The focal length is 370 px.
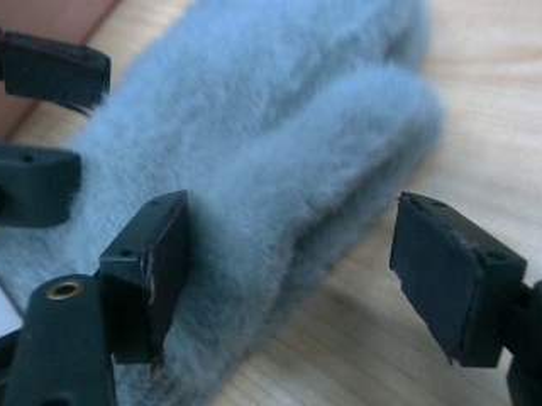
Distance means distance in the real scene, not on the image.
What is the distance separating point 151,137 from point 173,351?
0.060m

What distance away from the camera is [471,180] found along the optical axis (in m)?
0.137

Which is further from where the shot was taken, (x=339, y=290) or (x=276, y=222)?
(x=339, y=290)

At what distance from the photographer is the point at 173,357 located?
8.9 cm

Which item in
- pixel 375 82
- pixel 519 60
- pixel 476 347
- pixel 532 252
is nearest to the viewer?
pixel 476 347

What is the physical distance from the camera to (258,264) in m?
0.088

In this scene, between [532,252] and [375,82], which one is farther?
[532,252]

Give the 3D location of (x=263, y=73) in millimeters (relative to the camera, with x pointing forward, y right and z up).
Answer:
(100, -2, 35)

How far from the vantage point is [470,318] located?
7.0cm

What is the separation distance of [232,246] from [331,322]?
59 millimetres

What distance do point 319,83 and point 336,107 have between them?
10mm

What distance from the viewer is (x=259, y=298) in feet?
0.297

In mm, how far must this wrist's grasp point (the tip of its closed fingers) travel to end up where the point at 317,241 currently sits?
11

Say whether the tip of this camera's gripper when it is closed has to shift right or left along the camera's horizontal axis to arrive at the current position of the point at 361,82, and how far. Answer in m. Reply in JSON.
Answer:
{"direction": "right", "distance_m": 0.019}

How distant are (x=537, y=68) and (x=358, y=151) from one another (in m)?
0.112

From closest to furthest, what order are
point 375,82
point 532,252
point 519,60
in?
point 375,82
point 532,252
point 519,60

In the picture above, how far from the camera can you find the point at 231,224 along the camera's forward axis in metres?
0.090

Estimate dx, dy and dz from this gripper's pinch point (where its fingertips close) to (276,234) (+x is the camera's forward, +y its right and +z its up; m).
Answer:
(-0.025, -0.002, 0.001)

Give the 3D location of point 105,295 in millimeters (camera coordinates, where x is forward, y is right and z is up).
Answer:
(65, -30, -17)

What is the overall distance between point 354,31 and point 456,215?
0.054m

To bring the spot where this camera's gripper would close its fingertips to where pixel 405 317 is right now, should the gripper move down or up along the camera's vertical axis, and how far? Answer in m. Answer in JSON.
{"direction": "down", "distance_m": 0.029}

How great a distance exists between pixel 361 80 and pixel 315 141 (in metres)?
0.020

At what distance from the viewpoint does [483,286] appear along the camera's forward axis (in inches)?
2.66

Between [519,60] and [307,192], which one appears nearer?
[307,192]

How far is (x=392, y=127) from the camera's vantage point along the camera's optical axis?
90 millimetres

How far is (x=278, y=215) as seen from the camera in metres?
0.087

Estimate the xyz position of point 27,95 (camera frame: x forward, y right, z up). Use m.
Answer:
(0.148, -0.102, 0.045)
